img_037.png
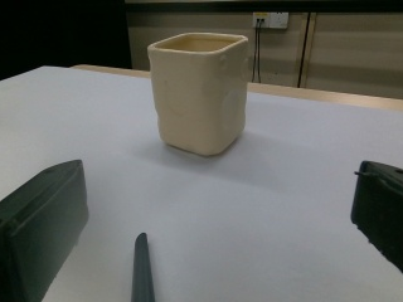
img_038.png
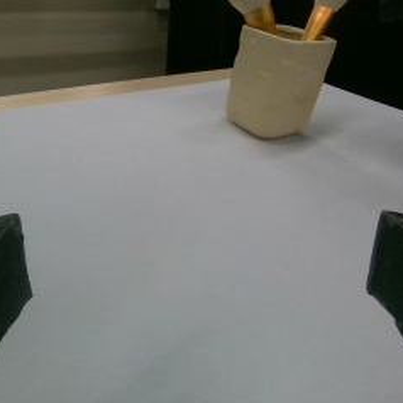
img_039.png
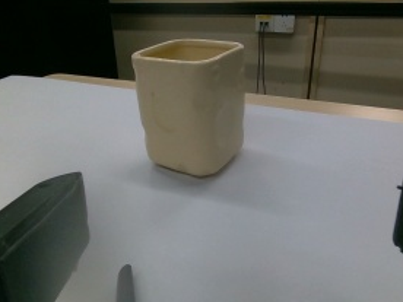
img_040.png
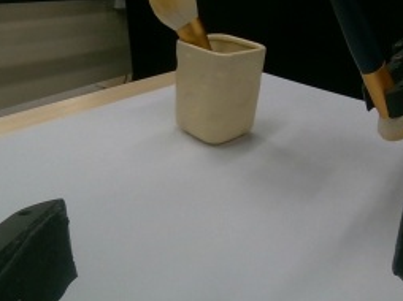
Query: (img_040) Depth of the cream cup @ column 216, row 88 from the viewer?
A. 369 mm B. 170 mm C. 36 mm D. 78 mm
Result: A. 369 mm
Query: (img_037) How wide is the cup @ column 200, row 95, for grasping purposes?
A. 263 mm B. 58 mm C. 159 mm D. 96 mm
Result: D. 96 mm
